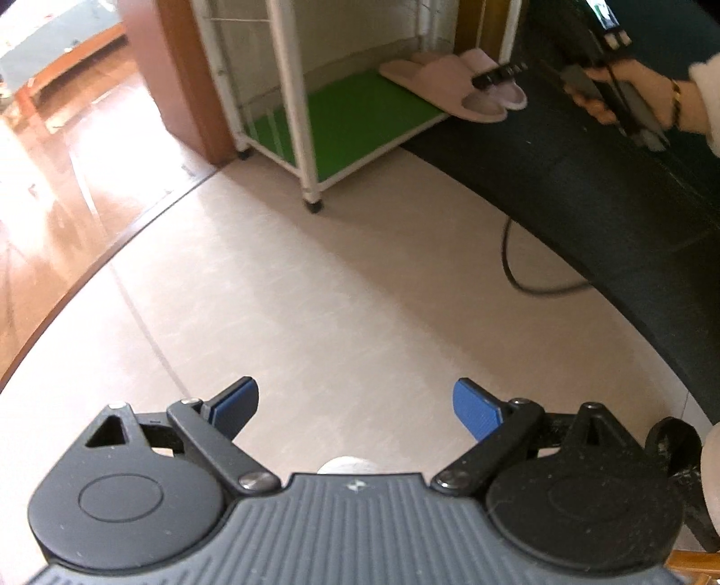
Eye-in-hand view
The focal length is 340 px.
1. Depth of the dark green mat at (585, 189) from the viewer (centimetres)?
About 45.1 centimetres from the camera.
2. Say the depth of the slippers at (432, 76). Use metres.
Around 0.441 metres.
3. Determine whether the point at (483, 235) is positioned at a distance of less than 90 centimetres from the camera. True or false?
True
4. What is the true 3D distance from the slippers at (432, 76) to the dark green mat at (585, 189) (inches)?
Around 12.4 inches.
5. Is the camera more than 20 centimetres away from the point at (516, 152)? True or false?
True
